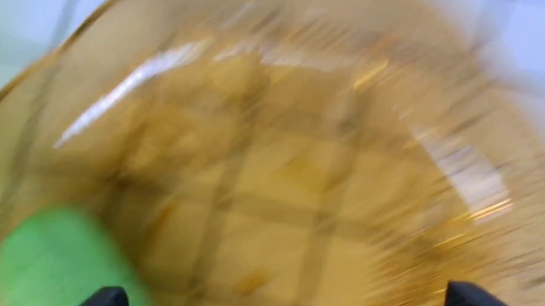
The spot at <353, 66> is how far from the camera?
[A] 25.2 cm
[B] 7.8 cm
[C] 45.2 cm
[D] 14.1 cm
[A]
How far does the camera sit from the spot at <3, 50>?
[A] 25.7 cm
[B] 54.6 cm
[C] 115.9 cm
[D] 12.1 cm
[A]
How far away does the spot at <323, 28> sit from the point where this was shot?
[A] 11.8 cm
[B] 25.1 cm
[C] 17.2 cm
[B]
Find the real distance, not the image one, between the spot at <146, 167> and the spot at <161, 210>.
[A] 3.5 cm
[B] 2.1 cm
[B]
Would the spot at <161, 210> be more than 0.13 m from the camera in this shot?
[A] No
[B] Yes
[B]
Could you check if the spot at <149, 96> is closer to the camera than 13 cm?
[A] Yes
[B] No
[B]
